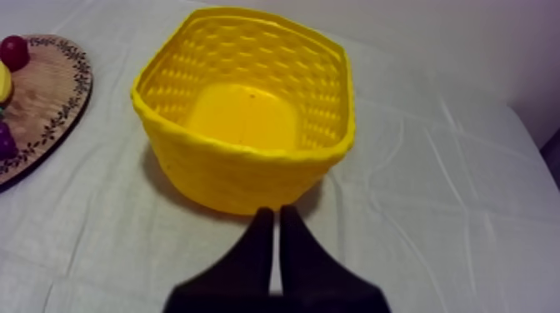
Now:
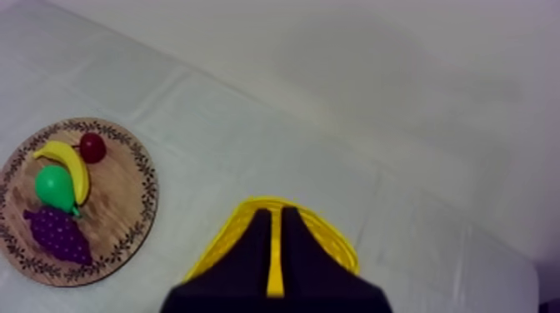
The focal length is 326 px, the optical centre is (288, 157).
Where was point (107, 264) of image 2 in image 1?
[36, 148]
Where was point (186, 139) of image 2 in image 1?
[115, 31]
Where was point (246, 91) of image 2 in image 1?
out of view
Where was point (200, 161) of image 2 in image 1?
[134, 42]
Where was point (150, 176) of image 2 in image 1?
[81, 59]
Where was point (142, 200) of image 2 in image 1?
[75, 78]
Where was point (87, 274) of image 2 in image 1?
[11, 167]
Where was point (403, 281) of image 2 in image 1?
[393, 111]
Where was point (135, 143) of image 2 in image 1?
[61, 41]
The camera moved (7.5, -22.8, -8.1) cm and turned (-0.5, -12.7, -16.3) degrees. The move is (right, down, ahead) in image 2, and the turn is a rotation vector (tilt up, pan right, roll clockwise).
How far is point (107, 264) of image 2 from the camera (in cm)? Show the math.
Same point in image 1: (36, 148)
Lens distortion: too large to triangulate
Depth ≈ 39.1 cm
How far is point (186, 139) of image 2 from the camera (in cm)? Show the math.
Same point in image 1: (115, 31)
Lens distortion: too large to triangulate
Depth ≈ 55.8 cm
